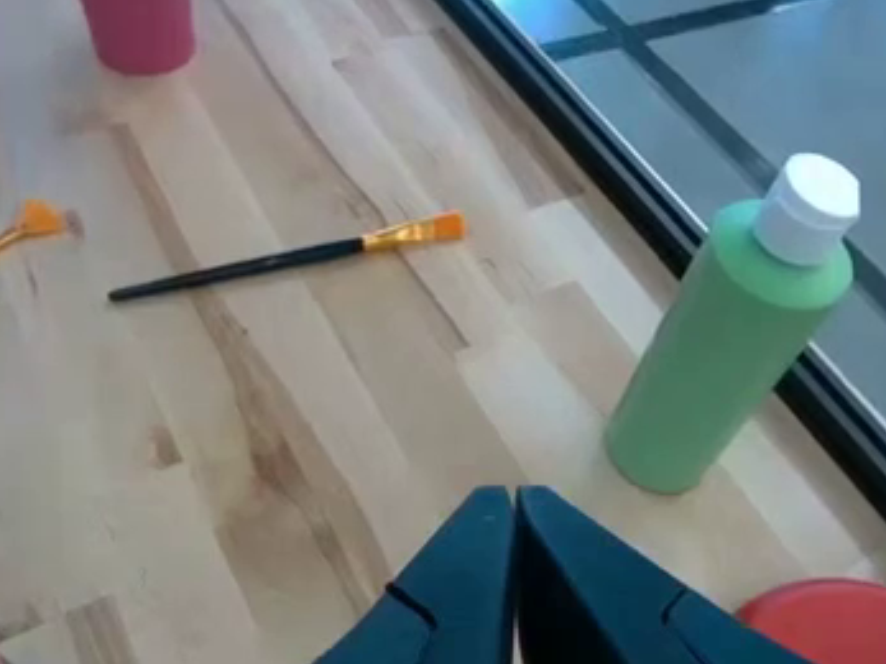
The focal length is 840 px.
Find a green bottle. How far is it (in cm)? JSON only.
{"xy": [769, 274], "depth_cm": 26.8}
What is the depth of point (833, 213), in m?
0.248
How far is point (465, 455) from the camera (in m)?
0.375
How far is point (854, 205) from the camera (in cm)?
25.1
